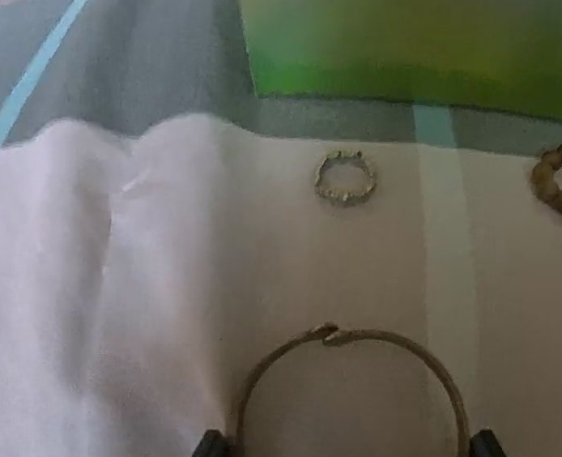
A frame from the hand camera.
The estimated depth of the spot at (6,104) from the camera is 22.3 cm.
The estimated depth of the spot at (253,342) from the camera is 14.0 cm.
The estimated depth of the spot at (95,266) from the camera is 16.0 cm.
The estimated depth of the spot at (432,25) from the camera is 15.7 cm.
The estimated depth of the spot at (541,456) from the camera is 11.2 cm.
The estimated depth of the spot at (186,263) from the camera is 15.6 cm.
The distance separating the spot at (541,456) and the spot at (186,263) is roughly 12.0 cm.
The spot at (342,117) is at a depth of 18.8 cm.
